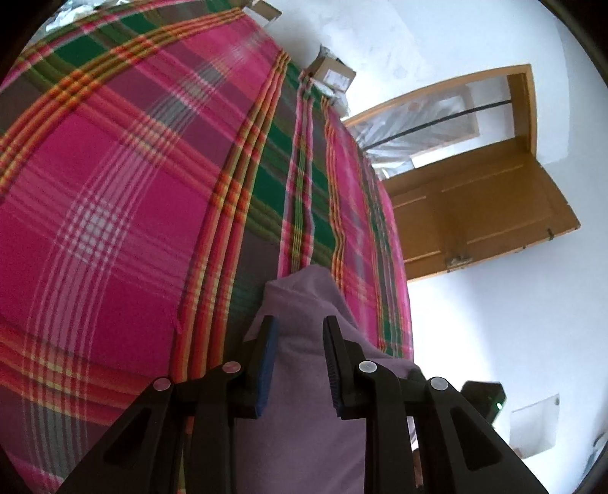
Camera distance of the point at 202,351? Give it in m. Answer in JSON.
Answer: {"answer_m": 0.107}
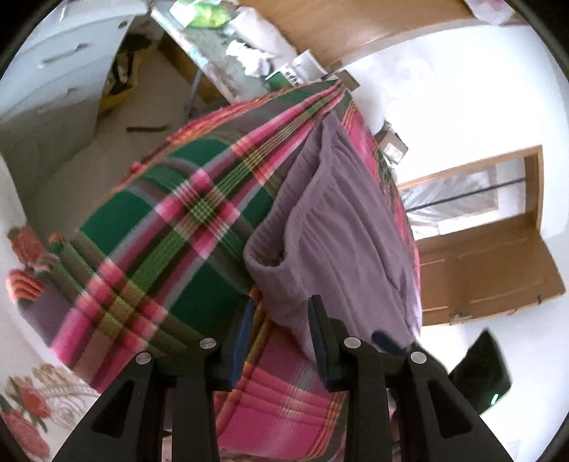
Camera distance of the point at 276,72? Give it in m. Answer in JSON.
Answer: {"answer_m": 0.415}
